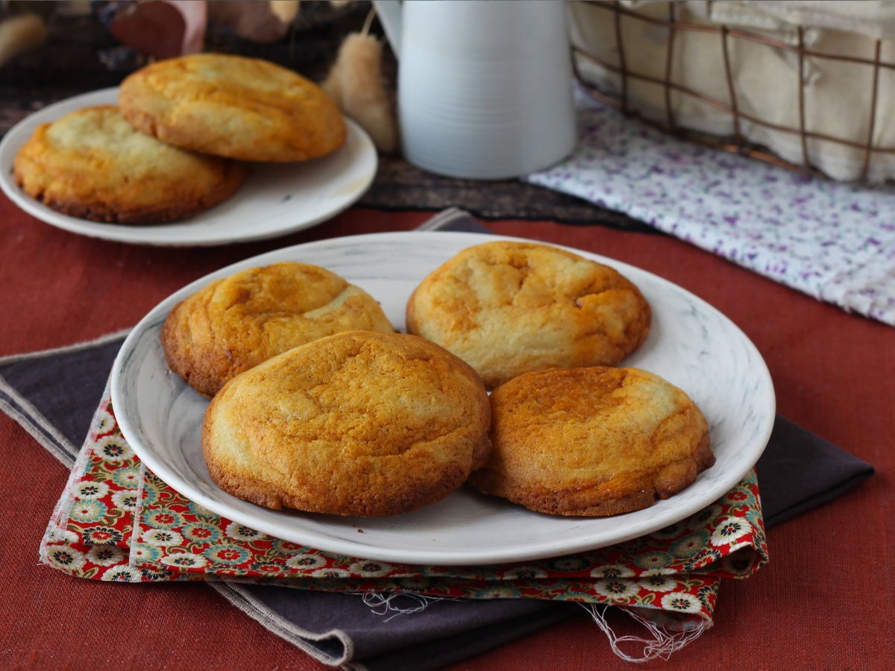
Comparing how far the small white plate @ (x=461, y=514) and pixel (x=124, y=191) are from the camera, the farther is pixel (x=124, y=191).
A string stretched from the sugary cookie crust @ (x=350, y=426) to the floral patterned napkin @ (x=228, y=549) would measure 5cm.
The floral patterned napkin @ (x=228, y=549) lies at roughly 47cm from the camera.
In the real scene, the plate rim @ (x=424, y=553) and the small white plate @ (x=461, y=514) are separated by 4cm, point to point.
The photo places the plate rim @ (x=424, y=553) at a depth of 44cm.
